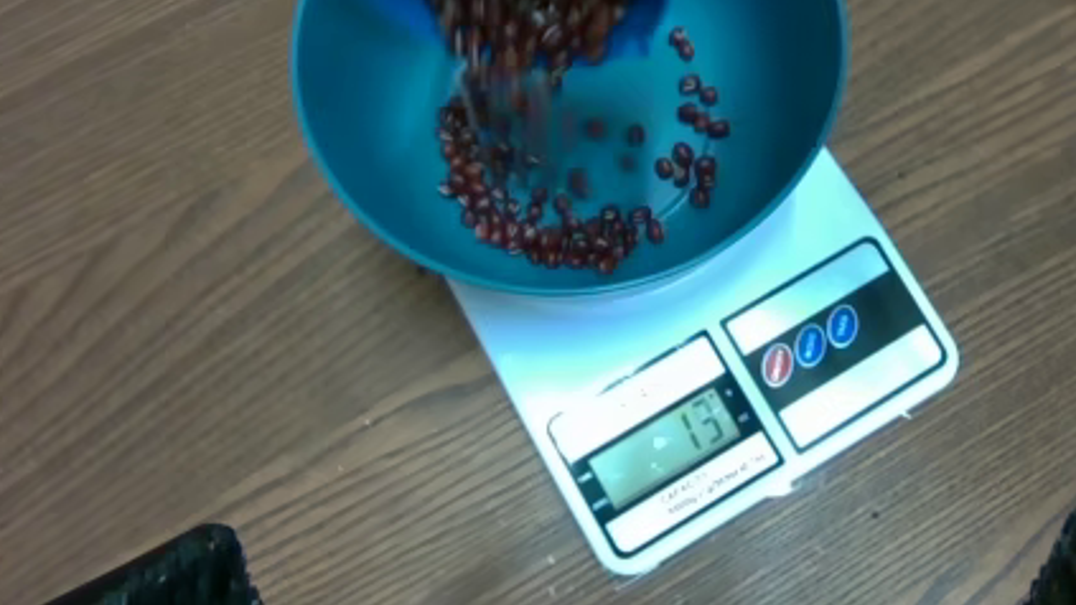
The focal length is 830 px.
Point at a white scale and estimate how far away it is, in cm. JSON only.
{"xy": [695, 385], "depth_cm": 30.0}
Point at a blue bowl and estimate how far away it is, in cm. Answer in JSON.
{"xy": [759, 8], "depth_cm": 29.0}
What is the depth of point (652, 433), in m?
0.296
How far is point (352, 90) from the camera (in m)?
0.270
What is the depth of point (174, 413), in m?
0.318
